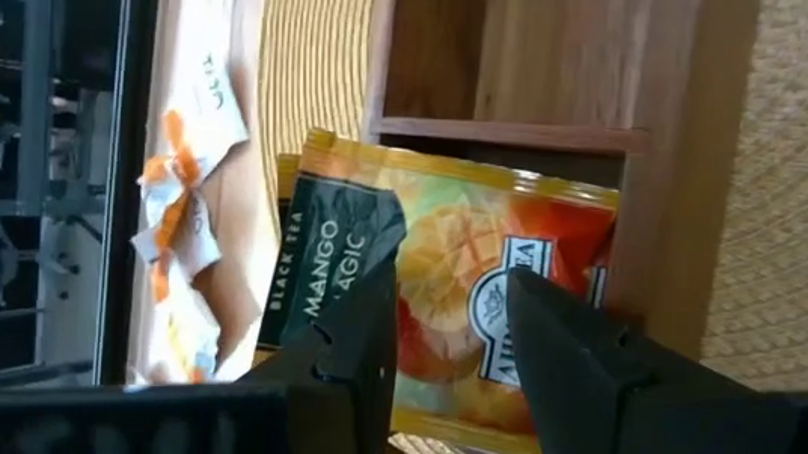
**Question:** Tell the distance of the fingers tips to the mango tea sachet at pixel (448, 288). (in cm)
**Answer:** The mango tea sachet at pixel (448, 288) is 0.4 cm away.

